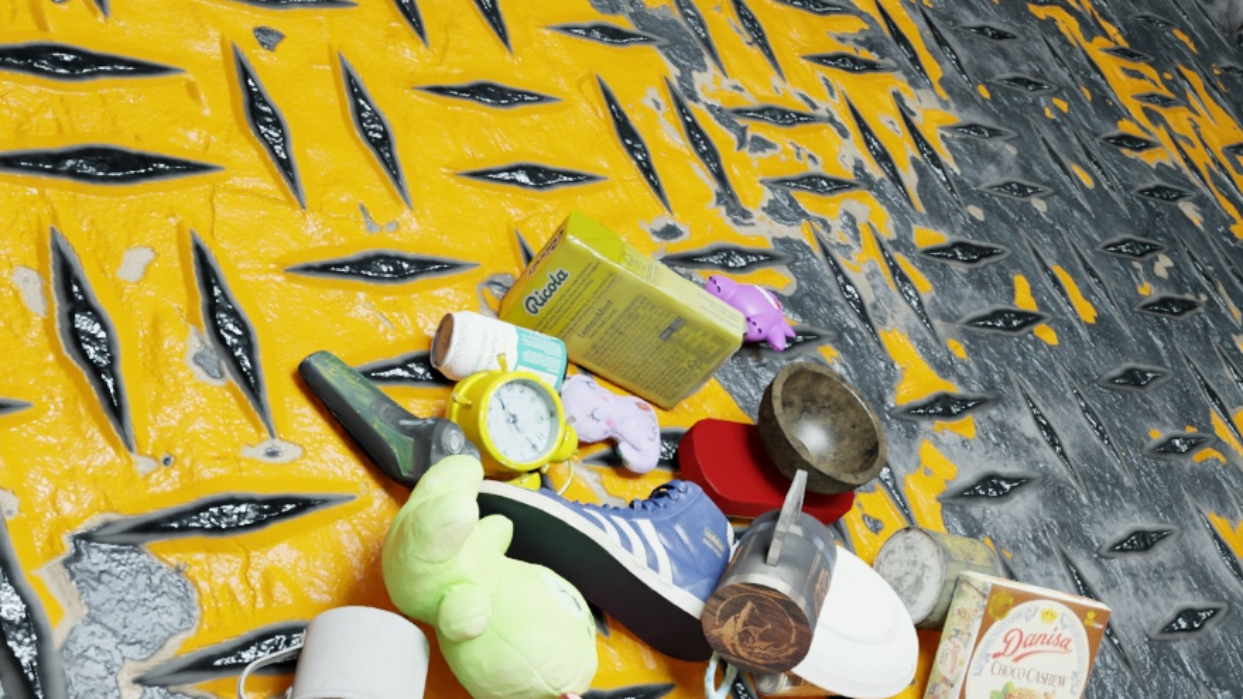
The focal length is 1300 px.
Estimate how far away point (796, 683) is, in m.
1.023
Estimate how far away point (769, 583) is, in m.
0.907
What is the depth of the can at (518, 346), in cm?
103.0
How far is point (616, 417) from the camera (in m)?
1.052
